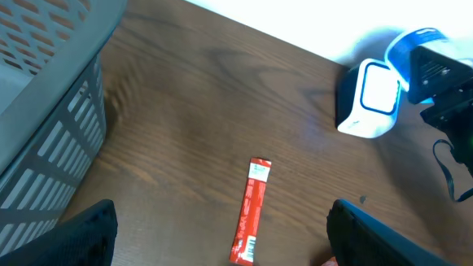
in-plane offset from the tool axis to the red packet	right: 3.0 cm, down: 26.5 cm
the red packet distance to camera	37.9 cm
